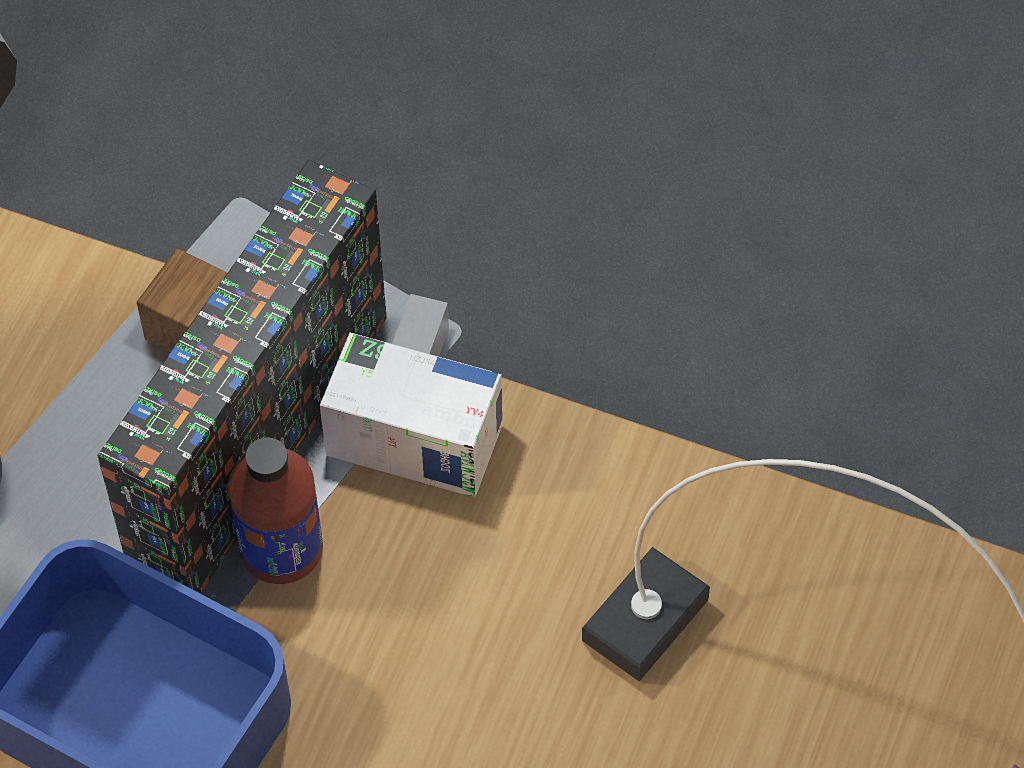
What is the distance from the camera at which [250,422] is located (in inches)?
85.19

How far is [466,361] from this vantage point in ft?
10.850

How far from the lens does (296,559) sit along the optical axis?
7.234ft

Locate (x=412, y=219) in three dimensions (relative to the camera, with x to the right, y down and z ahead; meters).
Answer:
(-0.115, -0.190, 3.405)

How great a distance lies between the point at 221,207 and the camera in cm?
341.5

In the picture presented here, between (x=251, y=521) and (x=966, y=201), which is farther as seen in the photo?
(x=966, y=201)

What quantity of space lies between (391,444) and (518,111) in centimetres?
130.1

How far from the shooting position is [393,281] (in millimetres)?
3362

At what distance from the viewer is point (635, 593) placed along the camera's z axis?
2198 millimetres

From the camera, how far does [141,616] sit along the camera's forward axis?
2216 mm

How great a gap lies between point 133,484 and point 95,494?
0.190m

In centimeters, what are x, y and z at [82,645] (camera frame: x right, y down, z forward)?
(-32.1, 19.6, 220.4)

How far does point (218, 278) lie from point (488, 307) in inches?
41.70

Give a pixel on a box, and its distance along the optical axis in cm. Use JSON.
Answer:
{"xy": [245, 373], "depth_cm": 211.4}

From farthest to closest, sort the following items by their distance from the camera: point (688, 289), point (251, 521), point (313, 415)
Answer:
point (688, 289) > point (313, 415) > point (251, 521)

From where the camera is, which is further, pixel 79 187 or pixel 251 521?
pixel 79 187

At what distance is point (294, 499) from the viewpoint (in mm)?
2145

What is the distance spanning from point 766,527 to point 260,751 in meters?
0.424
